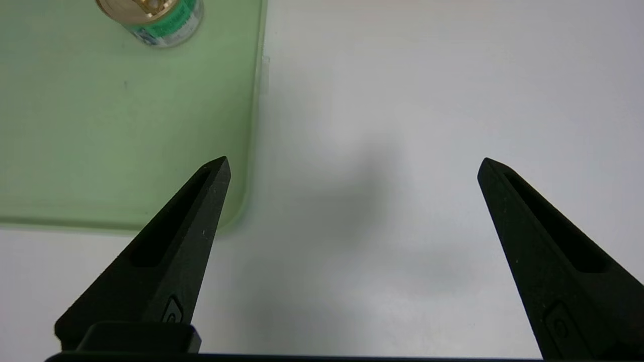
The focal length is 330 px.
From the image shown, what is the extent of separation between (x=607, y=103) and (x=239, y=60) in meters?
0.283

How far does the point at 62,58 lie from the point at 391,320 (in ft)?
1.061

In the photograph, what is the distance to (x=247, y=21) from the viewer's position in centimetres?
26.5

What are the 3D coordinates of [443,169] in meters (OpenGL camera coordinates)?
(0.087, 0.012, -0.239)

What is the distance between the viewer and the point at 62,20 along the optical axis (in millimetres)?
268

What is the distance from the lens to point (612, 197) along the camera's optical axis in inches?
9.10

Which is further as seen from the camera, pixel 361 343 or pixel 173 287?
pixel 361 343

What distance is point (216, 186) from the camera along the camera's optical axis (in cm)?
11.4

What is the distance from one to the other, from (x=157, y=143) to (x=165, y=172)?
2.4 cm

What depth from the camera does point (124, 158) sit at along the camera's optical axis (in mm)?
245

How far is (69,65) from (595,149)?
411mm

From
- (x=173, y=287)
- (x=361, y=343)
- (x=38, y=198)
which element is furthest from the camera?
(x=38, y=198)

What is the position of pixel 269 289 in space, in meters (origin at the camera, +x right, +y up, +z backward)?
(-0.038, -0.072, -0.226)

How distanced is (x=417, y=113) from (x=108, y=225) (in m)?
0.242

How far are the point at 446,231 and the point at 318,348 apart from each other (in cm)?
11.8

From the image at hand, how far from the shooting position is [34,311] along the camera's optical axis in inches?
8.92

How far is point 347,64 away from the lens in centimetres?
25.8

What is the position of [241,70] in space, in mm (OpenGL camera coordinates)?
(-66, 90, -257)

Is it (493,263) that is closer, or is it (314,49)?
(493,263)

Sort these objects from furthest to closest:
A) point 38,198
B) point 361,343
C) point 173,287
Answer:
1. point 38,198
2. point 361,343
3. point 173,287

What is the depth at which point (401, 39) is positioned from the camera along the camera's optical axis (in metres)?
0.261

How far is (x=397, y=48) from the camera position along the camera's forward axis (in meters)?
0.259

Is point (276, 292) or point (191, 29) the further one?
point (191, 29)
